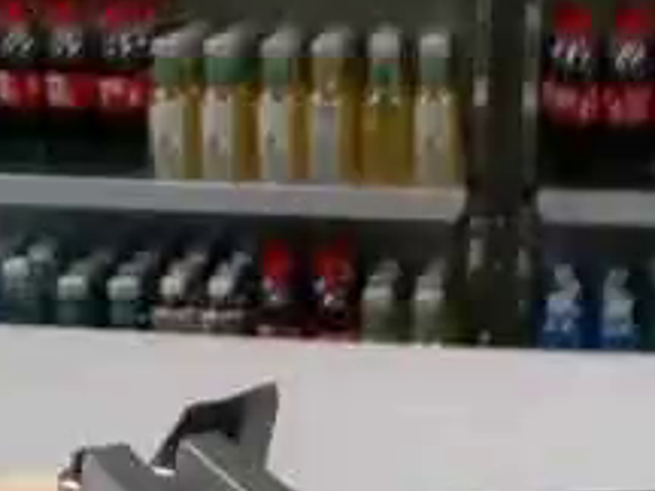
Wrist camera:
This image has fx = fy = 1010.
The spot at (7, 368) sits 23.2 in from the camera.
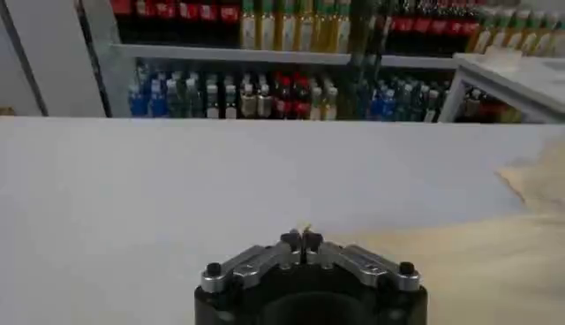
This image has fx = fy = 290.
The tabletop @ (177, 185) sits 12.2 in from the camera.
